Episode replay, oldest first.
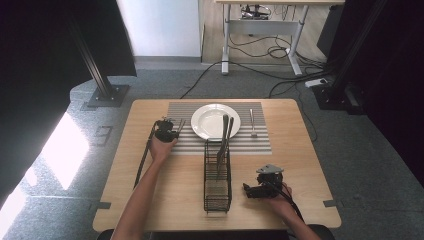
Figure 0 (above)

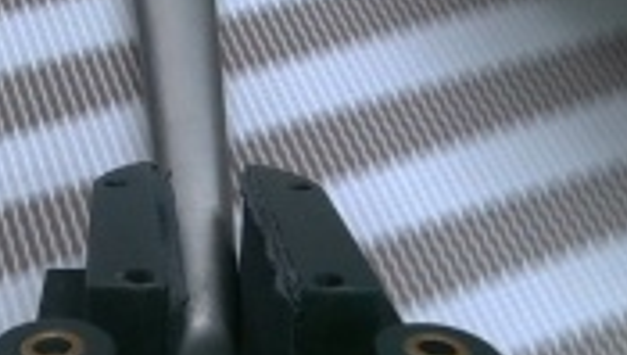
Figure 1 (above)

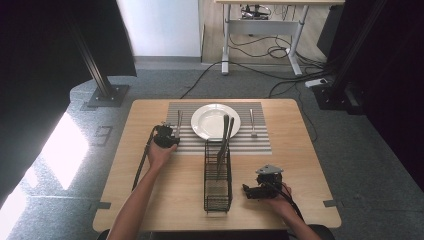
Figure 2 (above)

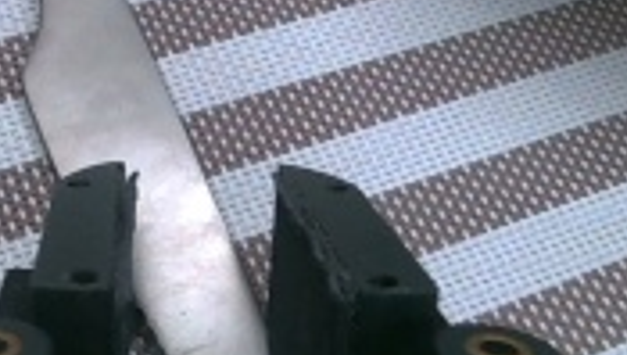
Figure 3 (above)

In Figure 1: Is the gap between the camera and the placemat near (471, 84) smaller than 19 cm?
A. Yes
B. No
A
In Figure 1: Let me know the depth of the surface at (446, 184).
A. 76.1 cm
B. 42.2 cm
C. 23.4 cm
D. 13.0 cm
D
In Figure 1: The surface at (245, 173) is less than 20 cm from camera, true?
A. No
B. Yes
B
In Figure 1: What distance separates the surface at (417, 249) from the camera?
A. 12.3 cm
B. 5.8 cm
A
